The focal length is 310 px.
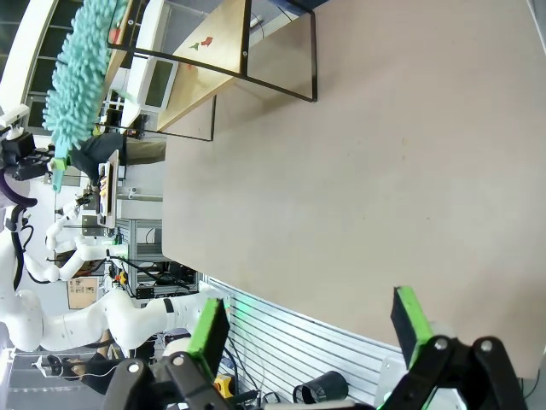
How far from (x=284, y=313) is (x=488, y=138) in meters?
0.63

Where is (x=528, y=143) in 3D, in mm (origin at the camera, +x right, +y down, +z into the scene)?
(283, -77, 242)

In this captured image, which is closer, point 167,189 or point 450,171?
point 450,171

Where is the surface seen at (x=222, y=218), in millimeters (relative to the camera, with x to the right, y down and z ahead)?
(-113, 10, 782)

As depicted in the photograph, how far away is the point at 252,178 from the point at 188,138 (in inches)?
16.84

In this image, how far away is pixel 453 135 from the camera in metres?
0.32

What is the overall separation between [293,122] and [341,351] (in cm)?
48.6

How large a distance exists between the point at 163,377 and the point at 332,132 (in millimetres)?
462

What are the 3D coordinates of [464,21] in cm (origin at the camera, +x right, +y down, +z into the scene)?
(25.9, -25.2, 28.9)

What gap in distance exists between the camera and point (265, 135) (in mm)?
642

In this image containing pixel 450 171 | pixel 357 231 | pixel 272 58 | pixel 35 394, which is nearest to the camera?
pixel 450 171

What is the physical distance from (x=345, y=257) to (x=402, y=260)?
9.7cm

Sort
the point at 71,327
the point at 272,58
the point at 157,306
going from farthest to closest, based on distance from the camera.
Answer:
the point at 157,306 → the point at 71,327 → the point at 272,58

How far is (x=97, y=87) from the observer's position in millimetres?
401

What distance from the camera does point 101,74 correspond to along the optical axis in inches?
15.56

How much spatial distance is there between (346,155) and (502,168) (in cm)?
23.9

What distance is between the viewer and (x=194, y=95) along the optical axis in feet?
1.78

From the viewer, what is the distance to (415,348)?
93 mm

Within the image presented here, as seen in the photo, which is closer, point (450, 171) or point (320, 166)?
point (450, 171)

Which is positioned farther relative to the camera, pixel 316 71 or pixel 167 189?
pixel 167 189

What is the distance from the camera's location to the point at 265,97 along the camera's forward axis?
64.8 cm

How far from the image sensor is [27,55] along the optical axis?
12.071 feet

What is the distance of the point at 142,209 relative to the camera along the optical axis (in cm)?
316.1
